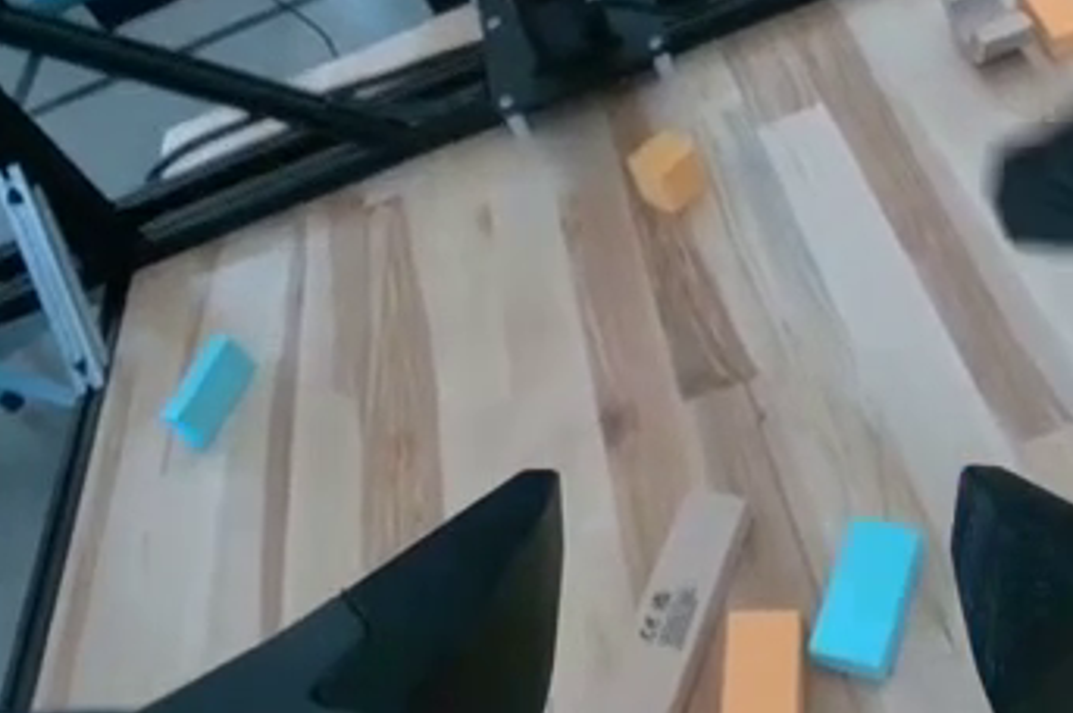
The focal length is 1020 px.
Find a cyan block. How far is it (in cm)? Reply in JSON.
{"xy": [864, 605], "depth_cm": 39.8}
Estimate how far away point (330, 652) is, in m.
0.065
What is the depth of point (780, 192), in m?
0.586
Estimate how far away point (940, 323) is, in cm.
49.1
